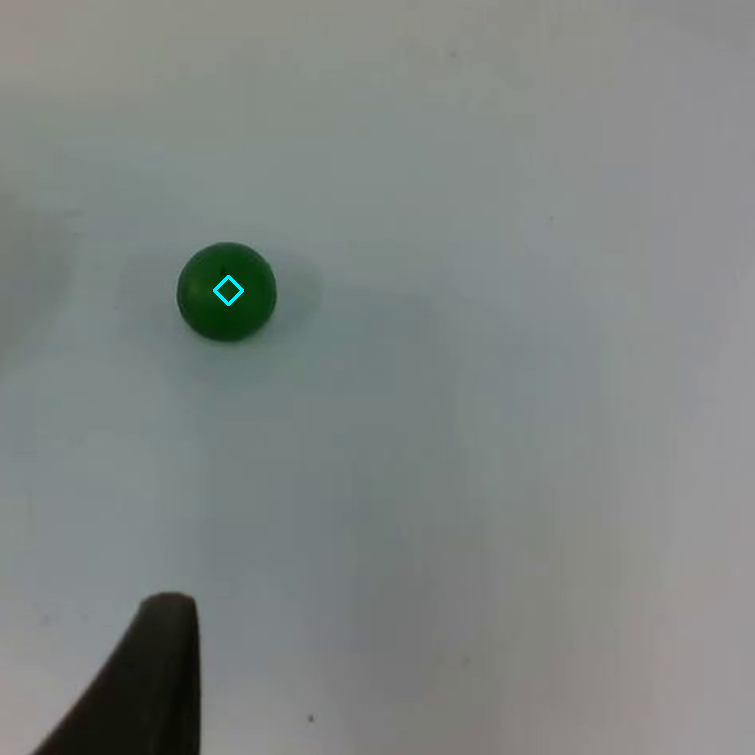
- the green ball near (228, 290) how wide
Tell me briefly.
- About 0.044 metres.
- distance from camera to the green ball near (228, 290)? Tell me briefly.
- Close to 0.421 metres.
